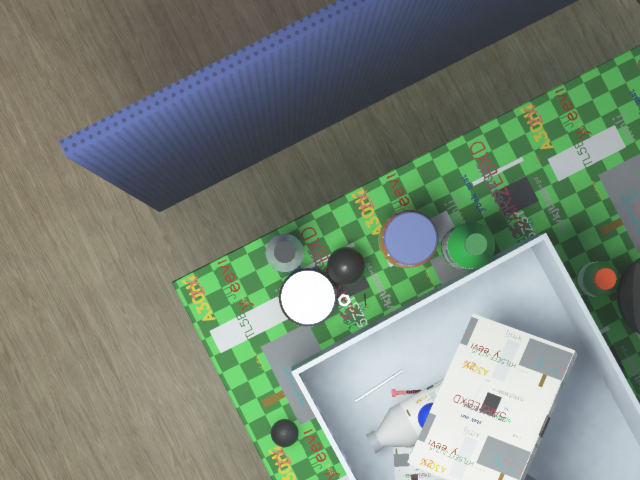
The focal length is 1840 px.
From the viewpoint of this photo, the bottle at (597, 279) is 2.6 m away.
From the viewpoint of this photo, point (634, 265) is 2.7 m away.
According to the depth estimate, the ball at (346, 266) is 2.6 m from the camera.
